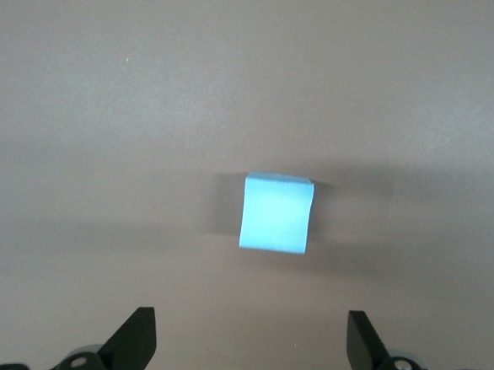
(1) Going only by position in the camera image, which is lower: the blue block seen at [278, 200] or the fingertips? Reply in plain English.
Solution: In the camera image, the fingertips appear lower than the blue block seen at [278, 200].
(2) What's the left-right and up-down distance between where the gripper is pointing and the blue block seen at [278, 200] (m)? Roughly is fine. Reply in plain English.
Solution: 0.02 m right and 0.06 m up, roughly.
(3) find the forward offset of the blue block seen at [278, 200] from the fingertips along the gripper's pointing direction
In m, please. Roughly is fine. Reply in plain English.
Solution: That'd be 0.12 m.
